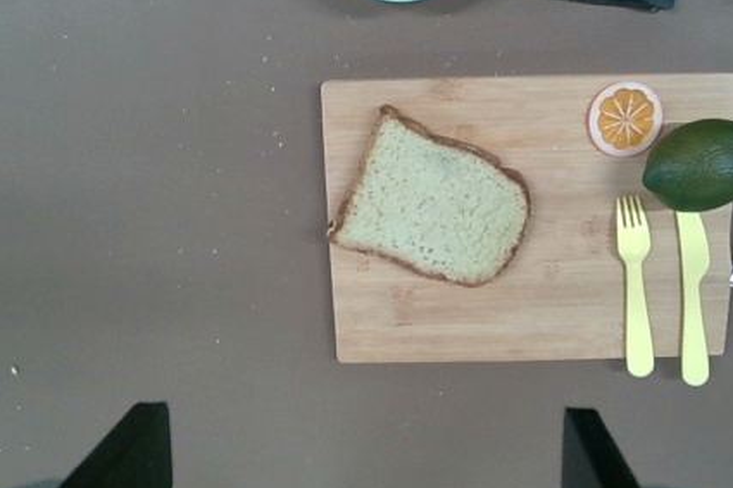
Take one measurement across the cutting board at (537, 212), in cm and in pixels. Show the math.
True span ≈ 24.0 cm
Edges: (534, 76), (541, 359)
Span in the image = sqrt((541 - 534)^2 + (359 - 76)^2) = 283 px
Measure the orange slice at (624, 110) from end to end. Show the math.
True span ≈ 5.8 cm
Edges: (624, 81), (624, 156)
Span in the image = 156 - 81 = 75 px
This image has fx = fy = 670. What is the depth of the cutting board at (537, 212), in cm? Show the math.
Distance = focal length * true span / span in the image = 670 * 24.0 / 283 = 56.8 cm
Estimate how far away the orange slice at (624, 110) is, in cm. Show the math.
Distance = focal length * true span / span in the image = 670 * 5.8 / 75 = 51.8 cm
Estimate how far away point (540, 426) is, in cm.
59.6
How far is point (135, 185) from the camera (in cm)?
55.1
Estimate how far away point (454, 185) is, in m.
0.519
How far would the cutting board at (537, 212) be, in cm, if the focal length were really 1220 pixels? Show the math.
Distance = focal length * true span / span in the image = 1220 * 24.0 / 283 = 103.5 cm
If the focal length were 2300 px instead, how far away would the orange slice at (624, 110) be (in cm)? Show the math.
Distance = focal length * true span / span in the image = 2300 * 5.8 / 75 = 177.9 cm
